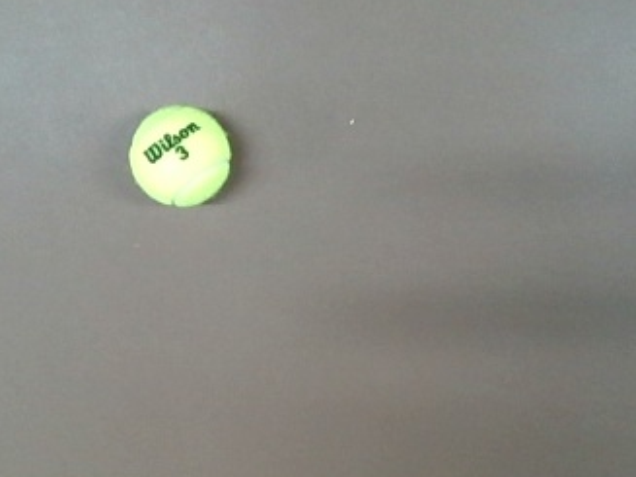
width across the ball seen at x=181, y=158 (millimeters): 69
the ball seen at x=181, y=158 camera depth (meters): 0.50
